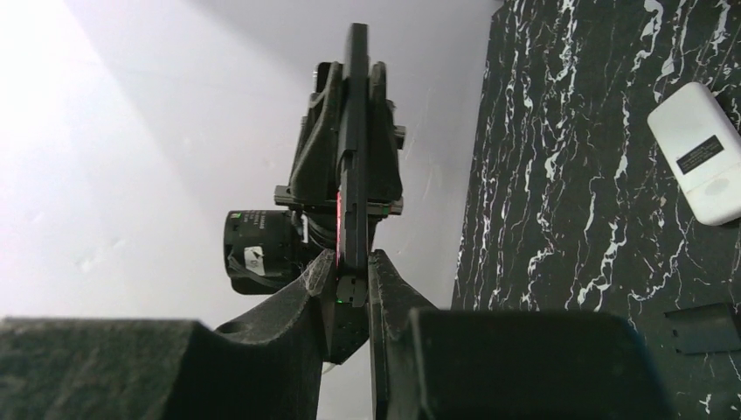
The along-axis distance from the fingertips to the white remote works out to 189 mm.
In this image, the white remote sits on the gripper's right.
